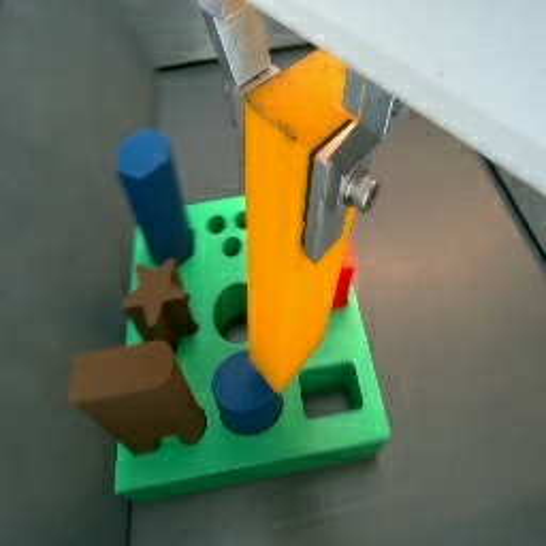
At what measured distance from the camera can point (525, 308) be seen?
381mm

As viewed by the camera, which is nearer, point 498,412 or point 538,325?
point 498,412

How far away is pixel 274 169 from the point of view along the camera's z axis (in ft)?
0.409

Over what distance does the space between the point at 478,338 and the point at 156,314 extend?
13.36 inches

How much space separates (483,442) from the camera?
319 mm

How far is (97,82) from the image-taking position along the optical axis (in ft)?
1.567

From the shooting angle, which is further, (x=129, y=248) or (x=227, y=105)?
(x=227, y=105)

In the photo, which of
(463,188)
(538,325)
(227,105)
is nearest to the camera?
(538,325)

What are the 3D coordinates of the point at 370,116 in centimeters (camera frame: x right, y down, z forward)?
(3.0, -3.5, 9.7)

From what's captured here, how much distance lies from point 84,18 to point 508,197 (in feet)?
2.140

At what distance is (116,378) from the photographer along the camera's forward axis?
0.201m

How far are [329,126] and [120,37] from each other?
0.583m

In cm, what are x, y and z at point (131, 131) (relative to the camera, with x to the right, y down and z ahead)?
(-20.2, -16.2, 49.6)

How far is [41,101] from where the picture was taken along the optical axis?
0.395 meters

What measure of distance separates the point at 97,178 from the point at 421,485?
1.447 feet

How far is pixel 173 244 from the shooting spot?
340 millimetres

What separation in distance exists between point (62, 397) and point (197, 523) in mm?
147

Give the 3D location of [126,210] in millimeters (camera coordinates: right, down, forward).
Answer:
(-181, -64, 432)

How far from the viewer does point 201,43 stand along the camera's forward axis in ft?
2.009

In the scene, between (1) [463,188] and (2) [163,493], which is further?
(1) [463,188]

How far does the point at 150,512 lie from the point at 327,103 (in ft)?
1.007

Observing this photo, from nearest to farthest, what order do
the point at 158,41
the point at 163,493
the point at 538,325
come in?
1. the point at 163,493
2. the point at 538,325
3. the point at 158,41

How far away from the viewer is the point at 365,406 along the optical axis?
28.9cm
